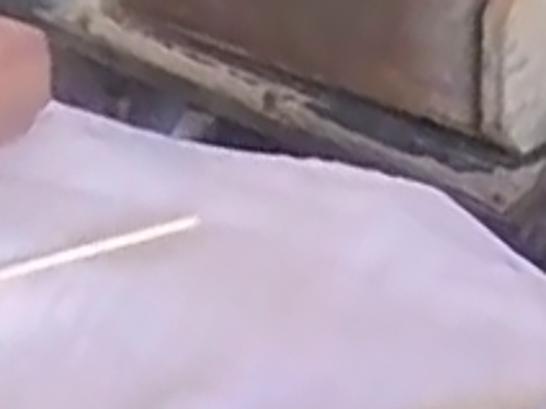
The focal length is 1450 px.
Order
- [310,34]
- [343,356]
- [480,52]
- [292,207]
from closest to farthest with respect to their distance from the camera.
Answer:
1. [343,356]
2. [292,207]
3. [480,52]
4. [310,34]

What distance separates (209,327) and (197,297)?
0.051 ft

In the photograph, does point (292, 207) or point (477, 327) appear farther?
point (292, 207)

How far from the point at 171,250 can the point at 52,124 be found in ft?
0.57

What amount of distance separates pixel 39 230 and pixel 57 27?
1.846ft

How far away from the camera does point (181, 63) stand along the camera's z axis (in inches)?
43.35

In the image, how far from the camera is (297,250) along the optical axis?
2.026 ft

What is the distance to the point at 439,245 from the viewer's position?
2.129 ft

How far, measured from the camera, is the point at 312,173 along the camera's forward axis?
0.70 m

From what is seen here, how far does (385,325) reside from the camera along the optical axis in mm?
585

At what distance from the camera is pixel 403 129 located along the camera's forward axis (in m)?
1.01

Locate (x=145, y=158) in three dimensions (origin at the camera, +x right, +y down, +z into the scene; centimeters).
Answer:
(-6.2, -2.3, 71.9)

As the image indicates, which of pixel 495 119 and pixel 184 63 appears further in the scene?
pixel 184 63

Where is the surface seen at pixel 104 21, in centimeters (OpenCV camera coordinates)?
(-13.3, -14.5, 116.2)

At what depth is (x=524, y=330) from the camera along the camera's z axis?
0.59 m

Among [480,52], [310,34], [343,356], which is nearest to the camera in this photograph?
[343,356]

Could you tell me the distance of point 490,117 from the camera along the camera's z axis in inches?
37.22

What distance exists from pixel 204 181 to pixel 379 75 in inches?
15.05

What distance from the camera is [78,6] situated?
1.19 meters

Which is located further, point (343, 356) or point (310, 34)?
point (310, 34)

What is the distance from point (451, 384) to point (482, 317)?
4.4 cm

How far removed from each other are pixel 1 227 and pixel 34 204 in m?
0.02

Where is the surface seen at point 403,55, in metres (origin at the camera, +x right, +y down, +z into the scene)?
(0.090, -0.104, 1.006)
